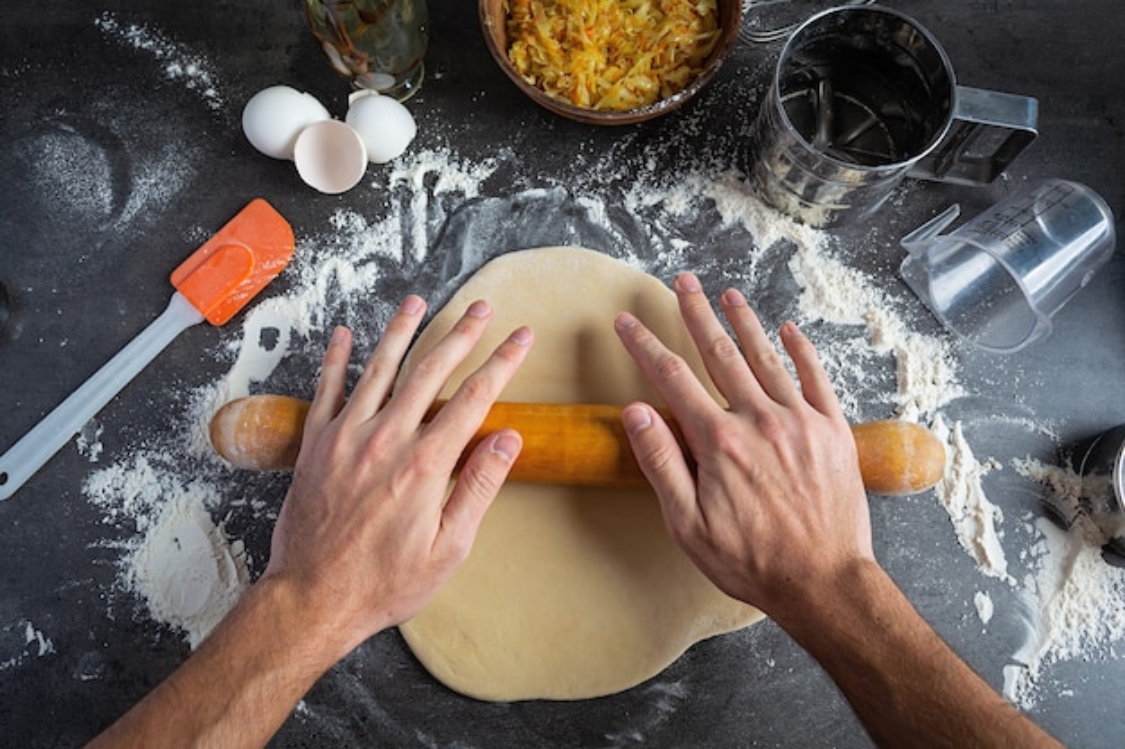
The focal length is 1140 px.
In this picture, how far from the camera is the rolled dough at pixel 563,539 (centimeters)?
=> 69.1
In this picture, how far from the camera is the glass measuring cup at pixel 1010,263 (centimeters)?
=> 74.0
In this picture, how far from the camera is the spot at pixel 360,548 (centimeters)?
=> 62.5
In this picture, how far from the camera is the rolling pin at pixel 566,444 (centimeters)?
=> 65.0
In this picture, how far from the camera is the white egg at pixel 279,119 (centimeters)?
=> 72.7
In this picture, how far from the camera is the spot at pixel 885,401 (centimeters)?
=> 74.1
